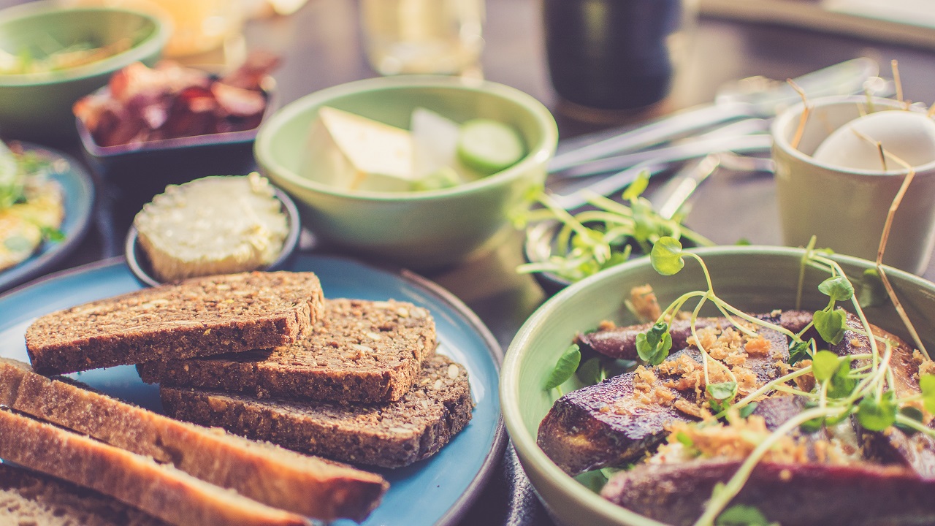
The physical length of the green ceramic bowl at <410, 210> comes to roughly twelve centimetres.
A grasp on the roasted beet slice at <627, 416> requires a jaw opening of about four centimetres.
